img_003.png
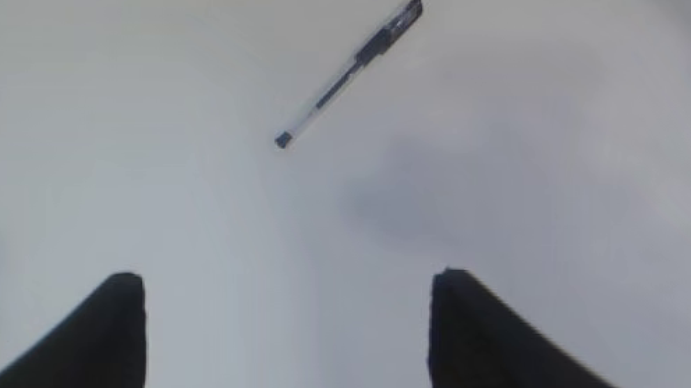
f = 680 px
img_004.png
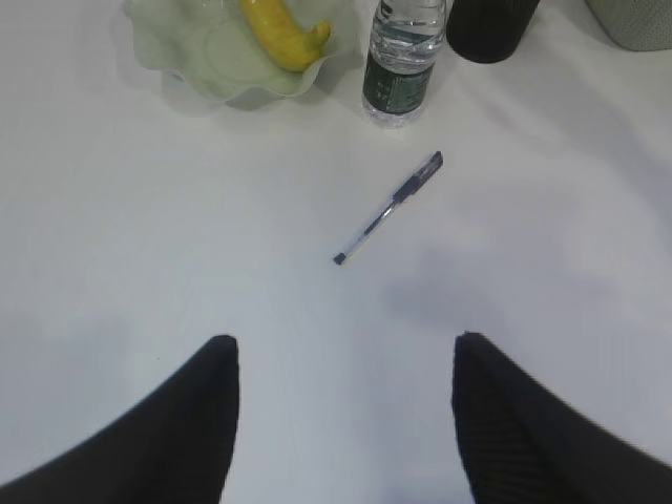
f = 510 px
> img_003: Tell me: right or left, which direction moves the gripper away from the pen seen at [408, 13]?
left
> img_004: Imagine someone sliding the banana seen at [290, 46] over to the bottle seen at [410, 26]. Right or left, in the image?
right
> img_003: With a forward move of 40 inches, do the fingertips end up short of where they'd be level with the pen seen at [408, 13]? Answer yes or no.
No.
